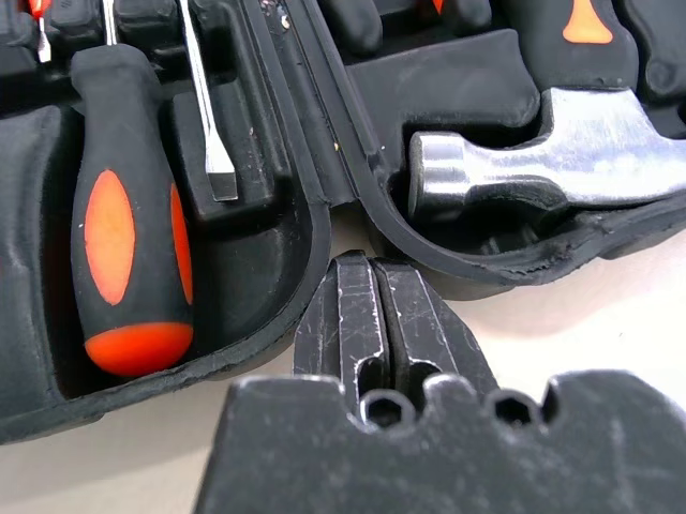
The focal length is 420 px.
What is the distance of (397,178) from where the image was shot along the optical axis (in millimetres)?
115

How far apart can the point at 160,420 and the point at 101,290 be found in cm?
4.1

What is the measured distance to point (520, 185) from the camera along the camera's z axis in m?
0.112

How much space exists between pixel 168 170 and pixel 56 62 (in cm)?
5.7

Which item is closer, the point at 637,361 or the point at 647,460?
the point at 647,460

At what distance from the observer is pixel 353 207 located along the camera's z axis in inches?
4.17

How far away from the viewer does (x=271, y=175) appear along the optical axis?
0.117 meters

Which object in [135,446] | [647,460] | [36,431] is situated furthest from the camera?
[135,446]

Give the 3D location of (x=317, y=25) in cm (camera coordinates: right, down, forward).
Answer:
(-0.7, -6.8, 12.6)

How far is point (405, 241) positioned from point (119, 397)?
7.0 centimetres

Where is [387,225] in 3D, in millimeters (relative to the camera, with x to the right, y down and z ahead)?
(11, -6, 99)

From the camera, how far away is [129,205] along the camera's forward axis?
9.8 centimetres

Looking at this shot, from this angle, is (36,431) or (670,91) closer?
(36,431)

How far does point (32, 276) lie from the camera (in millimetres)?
97

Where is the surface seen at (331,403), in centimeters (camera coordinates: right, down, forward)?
(-0.1, 1.8, 5.0)

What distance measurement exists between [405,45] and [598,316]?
10.2 centimetres

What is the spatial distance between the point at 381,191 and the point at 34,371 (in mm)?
87

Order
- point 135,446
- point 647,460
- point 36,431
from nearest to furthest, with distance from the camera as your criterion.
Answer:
point 647,460 < point 36,431 < point 135,446

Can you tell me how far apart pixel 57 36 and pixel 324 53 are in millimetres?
79

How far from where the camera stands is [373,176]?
0.106m

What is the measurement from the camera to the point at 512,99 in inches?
4.85

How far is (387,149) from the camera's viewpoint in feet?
0.382
